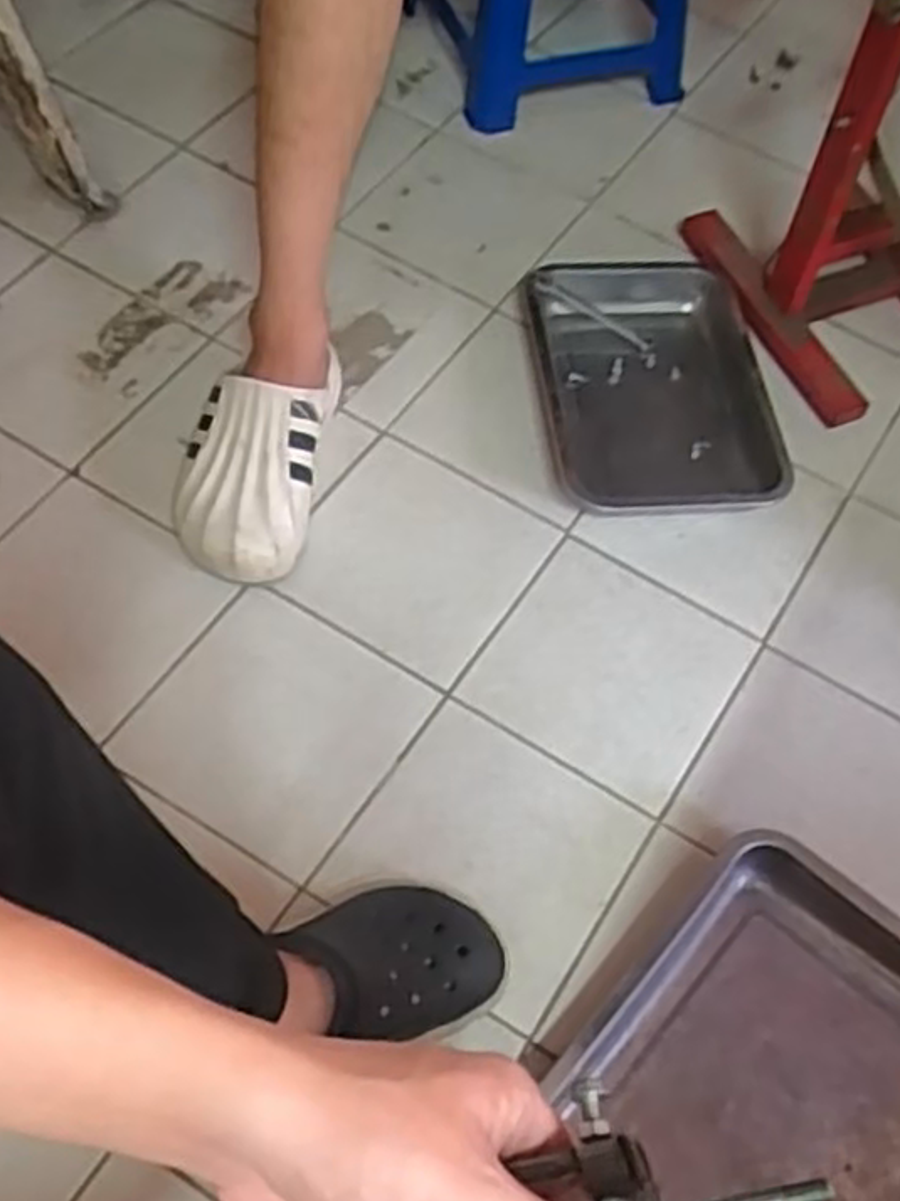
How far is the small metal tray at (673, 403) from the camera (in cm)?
104.4
